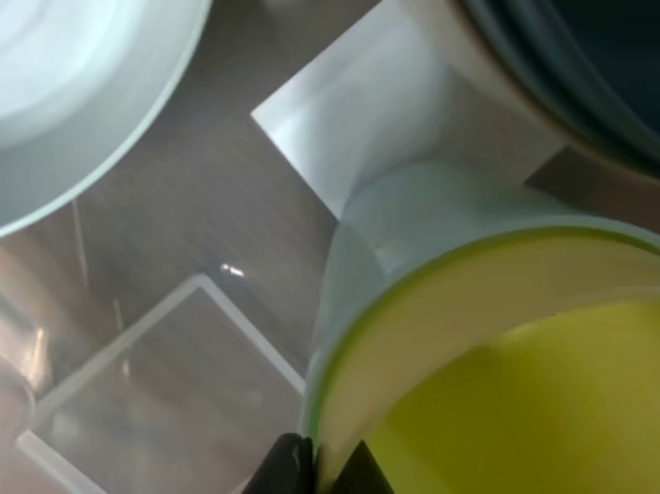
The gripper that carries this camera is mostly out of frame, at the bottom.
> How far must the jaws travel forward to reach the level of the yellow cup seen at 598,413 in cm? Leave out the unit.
4
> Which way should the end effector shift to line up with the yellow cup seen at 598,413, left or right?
right
